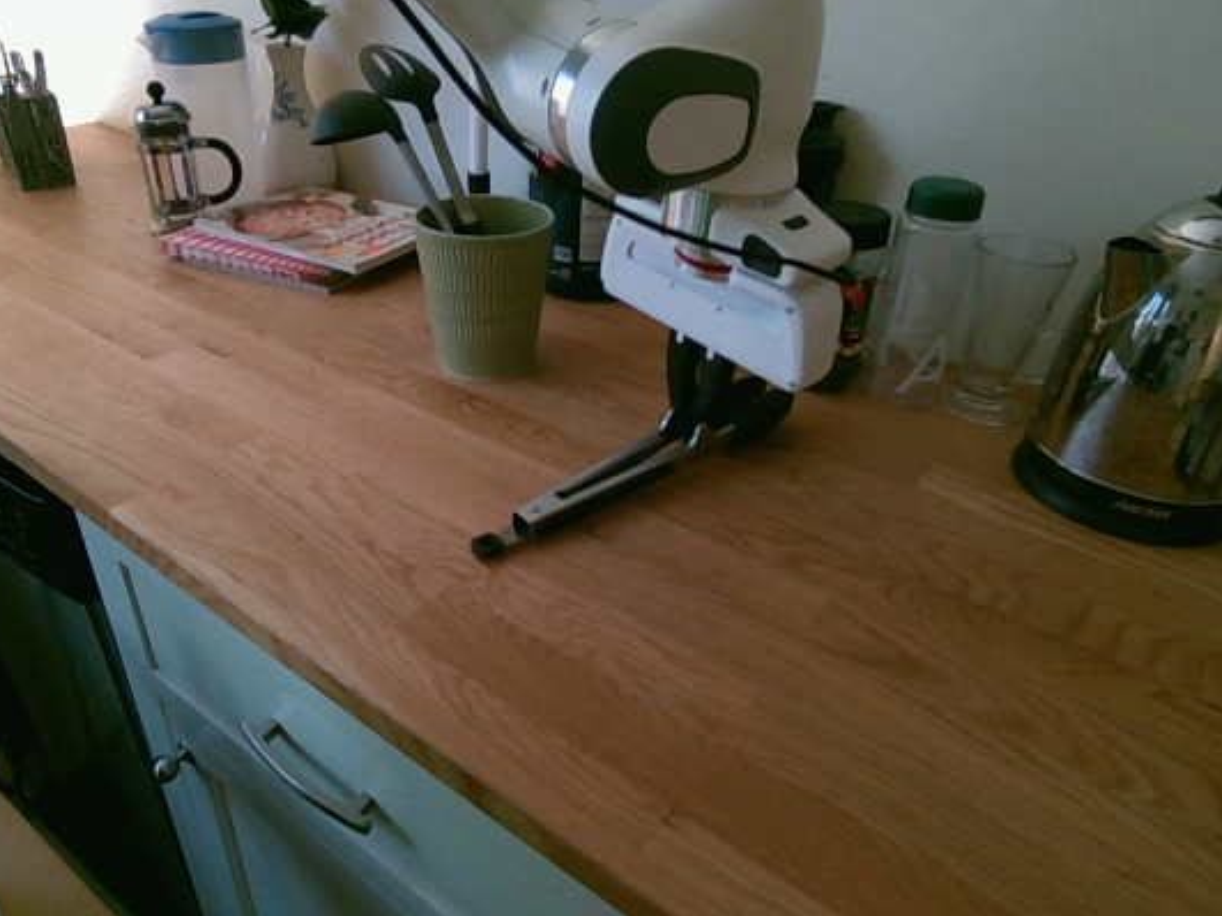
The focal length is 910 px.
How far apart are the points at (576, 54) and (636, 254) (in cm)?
19.6
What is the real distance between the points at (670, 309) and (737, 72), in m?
0.20
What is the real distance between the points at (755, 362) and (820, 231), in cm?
9.7
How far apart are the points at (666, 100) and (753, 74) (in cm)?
6.4
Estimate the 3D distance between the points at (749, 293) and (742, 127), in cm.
12.4
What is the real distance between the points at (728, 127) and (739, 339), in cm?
16.1
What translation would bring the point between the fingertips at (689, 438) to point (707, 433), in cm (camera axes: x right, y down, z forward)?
1.2, -0.4, -1.5
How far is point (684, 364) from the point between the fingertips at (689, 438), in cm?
7.1
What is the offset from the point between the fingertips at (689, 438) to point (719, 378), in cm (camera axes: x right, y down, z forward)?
1.1, -4.4, -6.3
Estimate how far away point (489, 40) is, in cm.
56.2
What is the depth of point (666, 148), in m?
0.51
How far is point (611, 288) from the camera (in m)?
0.72
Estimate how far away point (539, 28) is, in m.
0.56
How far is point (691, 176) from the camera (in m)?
0.52
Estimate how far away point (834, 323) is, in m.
0.60
